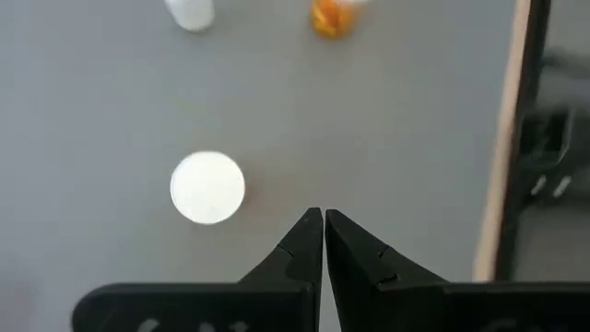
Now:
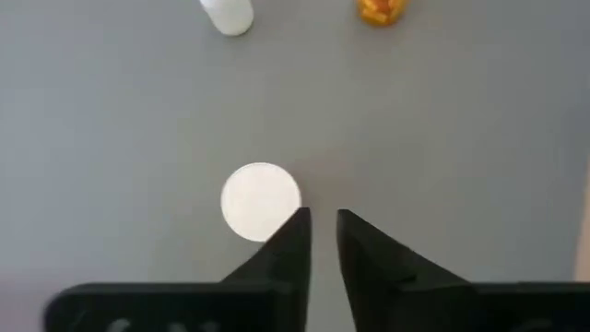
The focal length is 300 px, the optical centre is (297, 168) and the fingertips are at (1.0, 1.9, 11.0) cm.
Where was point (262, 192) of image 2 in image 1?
[209, 178]
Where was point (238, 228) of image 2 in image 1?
[187, 212]
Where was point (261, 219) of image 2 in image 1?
[209, 204]
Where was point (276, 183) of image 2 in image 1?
[224, 172]
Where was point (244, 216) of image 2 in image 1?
[193, 201]
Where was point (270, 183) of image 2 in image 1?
[219, 171]
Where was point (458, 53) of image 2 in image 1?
[396, 68]
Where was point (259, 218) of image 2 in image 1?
[207, 203]
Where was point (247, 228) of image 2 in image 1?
[196, 212]
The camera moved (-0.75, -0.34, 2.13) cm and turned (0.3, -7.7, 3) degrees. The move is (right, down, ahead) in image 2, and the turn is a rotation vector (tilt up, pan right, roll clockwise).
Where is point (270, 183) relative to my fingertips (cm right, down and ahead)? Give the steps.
Match in image 1: (219, 171)
Lens distortion: small
Without the rotation = (219, 171) rotated by (-0.3, 7.7, -3) degrees = (261, 175)
Disparity in x = 261 − 270 = -9 px, too small to triangulate
Depth ≈ 14.7 cm
Right of the camera = (x − centre x) × depth / focal length = (270 − 297) × 14.7 / 300 = -1.3 cm
Down from the camera = (y − centre y) × depth / focal length = (183 − 168) × 14.7 / 300 = 0.7 cm
Offset = (right, down, depth) − fingertips = (-1.3, 0.7, 14.7) − (1.0, 1.9, 11.0) = (-2.3, -1.2, 3.7) cm
If I closed now, would that point be between the fingertips? no
